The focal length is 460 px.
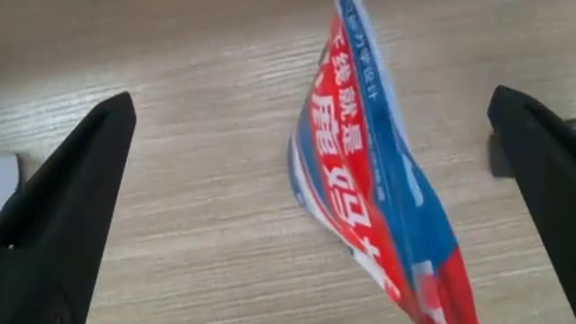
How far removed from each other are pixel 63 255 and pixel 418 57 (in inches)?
12.30

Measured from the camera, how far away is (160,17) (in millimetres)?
342

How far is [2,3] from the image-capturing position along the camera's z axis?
34.0cm

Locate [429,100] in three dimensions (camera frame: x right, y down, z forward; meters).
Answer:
(0.105, -0.047, 0.341)

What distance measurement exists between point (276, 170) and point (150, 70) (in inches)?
4.85

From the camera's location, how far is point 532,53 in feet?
1.12

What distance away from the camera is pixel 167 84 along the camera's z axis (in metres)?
0.34

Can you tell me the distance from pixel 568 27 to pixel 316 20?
0.19 meters

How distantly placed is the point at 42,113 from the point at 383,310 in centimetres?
29.6

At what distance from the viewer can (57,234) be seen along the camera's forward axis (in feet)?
0.25

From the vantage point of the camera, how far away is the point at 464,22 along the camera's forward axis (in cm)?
34.3

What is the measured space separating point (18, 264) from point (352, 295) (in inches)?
11.59

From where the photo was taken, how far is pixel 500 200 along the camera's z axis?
341mm

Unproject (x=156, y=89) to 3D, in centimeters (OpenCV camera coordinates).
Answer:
(-10.1, -5.6, 34.1)

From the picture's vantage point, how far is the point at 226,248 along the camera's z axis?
0.34m

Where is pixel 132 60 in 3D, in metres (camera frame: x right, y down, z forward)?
(-0.120, -0.079, 0.341)

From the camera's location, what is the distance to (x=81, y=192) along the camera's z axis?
0.09 m

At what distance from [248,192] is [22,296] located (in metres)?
0.28
